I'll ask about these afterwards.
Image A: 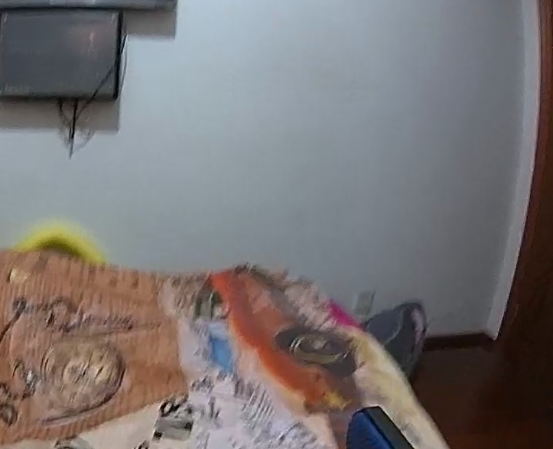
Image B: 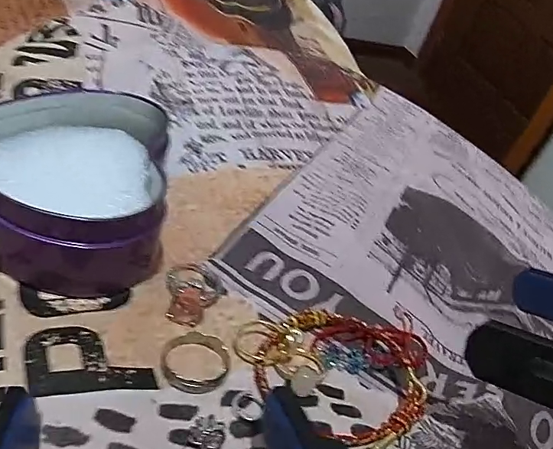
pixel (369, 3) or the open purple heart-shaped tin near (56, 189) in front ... open purple heart-shaped tin near (56, 189)
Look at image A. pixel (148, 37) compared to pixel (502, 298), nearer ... pixel (148, 37)
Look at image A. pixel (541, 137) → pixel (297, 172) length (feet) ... 4.2
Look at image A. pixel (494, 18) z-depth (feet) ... 6.3
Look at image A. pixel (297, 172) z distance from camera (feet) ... 5.6
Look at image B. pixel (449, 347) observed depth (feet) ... 0.6
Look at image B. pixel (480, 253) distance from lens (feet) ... 0.8
